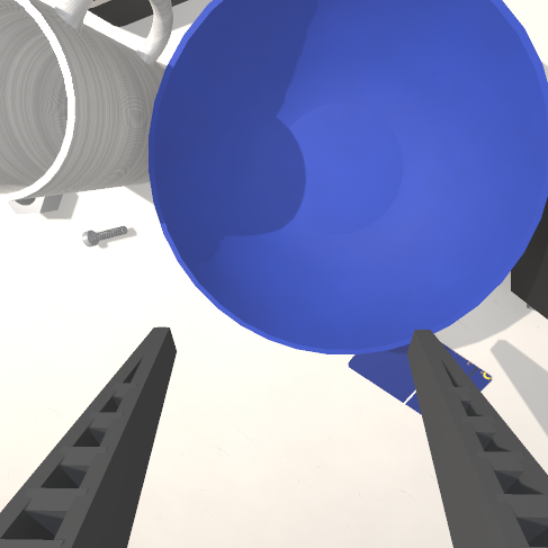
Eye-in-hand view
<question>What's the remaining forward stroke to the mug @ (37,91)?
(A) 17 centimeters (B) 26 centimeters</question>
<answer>A</answer>
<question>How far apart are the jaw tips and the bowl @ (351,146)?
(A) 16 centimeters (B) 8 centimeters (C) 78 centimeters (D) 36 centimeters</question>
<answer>A</answer>
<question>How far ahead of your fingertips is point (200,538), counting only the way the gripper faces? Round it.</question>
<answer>5 centimeters</answer>
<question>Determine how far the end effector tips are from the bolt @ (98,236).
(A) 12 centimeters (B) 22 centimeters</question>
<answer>B</answer>
